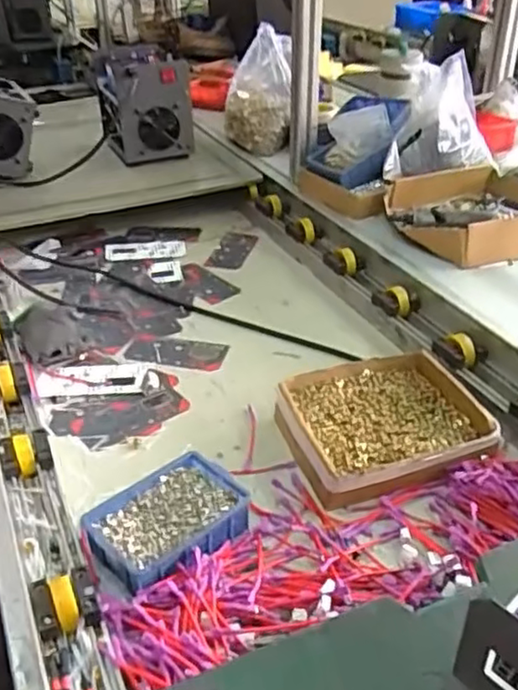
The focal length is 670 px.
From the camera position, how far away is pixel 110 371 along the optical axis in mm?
950

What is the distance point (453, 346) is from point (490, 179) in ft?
1.566

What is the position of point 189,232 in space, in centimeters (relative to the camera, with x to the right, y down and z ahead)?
(-14.2, -22.8, 136.6)

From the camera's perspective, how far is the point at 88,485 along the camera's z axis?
2.532 ft

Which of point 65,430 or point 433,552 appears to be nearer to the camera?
point 433,552

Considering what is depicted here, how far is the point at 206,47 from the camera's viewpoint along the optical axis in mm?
2197

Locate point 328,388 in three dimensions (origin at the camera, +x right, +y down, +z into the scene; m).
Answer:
(0.087, 0.055, 0.847)

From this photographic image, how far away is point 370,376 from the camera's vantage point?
0.866m

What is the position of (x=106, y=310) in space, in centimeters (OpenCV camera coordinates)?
(-24.9, -5.6, 109.6)

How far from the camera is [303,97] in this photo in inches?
50.94

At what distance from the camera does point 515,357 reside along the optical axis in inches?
33.87

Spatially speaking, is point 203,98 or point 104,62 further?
point 203,98

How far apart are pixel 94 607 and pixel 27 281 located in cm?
76.2

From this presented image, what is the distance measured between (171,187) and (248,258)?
0.819 ft

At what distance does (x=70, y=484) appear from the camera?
77.4 cm

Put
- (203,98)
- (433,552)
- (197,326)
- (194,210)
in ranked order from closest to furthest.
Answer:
(433,552)
(197,326)
(194,210)
(203,98)

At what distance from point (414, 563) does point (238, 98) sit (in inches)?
45.95

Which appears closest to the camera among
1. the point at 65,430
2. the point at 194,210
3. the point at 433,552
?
the point at 433,552

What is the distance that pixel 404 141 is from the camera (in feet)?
3.947

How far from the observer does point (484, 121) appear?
1.298 metres

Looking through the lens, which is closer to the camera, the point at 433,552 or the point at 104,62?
the point at 433,552

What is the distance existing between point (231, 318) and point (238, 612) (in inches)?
21.70

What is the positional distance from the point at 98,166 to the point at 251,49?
0.444 metres
